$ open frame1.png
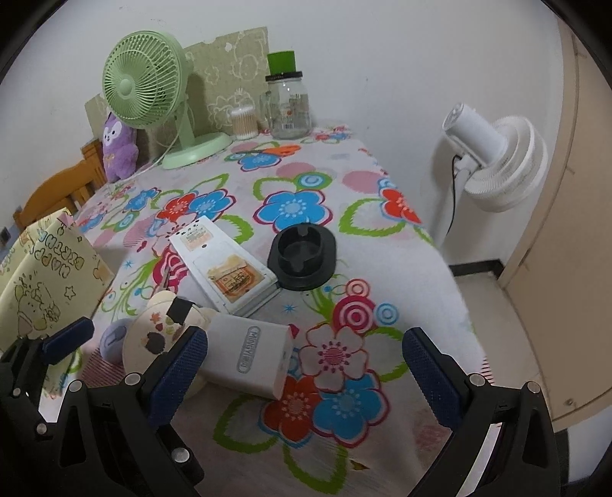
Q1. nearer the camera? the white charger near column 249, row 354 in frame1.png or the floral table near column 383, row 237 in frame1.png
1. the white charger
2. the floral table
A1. 1

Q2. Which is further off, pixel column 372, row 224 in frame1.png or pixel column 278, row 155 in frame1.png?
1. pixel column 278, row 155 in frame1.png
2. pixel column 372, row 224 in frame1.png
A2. 1

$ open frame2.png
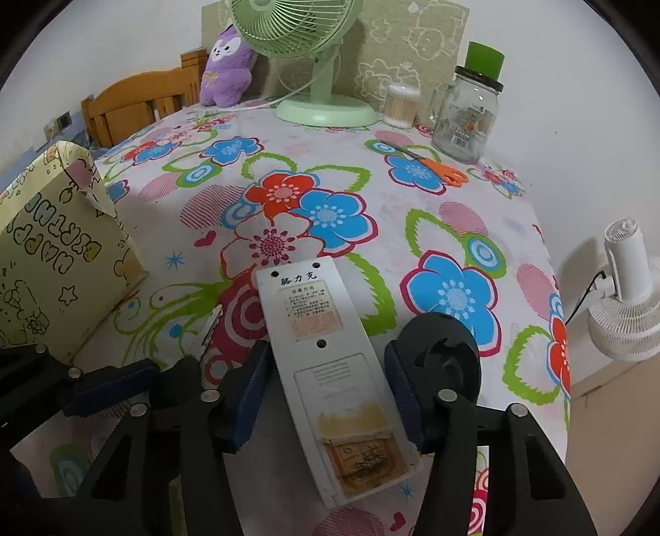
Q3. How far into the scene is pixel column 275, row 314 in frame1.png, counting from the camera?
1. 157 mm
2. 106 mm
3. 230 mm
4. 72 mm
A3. 1

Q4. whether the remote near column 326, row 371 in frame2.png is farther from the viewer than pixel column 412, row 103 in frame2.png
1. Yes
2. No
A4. 2

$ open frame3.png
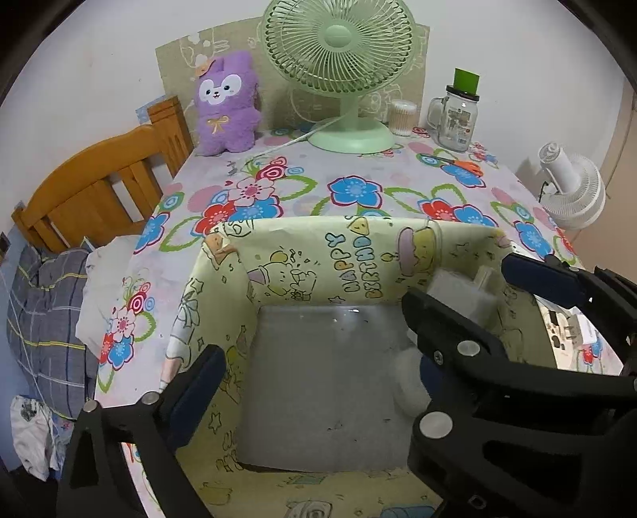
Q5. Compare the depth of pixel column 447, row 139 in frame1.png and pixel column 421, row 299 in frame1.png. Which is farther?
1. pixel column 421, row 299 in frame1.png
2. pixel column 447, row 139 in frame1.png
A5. 2

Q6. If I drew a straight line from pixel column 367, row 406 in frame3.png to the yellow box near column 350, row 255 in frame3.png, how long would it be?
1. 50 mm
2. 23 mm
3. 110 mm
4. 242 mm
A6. 3

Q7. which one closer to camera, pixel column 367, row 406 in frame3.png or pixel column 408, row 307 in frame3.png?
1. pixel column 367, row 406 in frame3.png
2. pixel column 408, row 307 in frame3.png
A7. 2

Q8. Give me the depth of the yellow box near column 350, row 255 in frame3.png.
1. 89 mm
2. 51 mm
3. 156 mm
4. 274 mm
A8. 3

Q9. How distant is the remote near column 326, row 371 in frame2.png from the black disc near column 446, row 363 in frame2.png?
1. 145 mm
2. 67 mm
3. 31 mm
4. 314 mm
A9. 2

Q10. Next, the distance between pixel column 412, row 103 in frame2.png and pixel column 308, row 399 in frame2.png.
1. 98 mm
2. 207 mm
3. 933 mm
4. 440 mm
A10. 4

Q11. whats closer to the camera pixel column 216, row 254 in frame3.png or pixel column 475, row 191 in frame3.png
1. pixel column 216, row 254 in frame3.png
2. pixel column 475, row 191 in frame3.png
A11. 1

